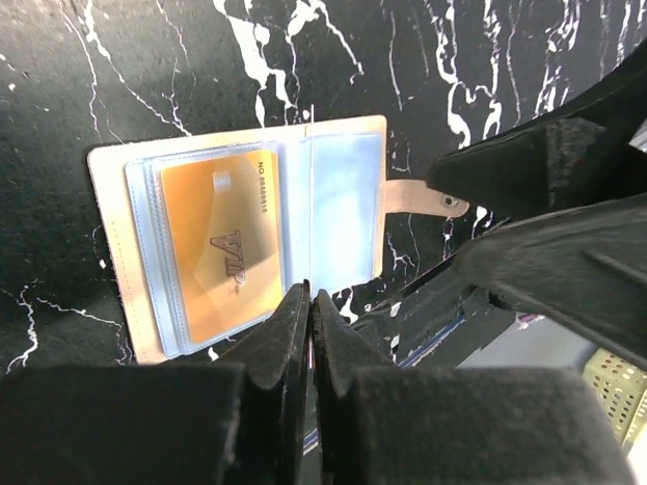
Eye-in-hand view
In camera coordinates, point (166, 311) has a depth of 18.2 centimeters.
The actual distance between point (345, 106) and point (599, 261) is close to 15.0 centimeters.
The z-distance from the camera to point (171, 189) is 16.6 centimeters.
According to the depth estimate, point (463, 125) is 29.3 centimeters from the camera.
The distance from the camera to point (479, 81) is 29.0 centimeters.
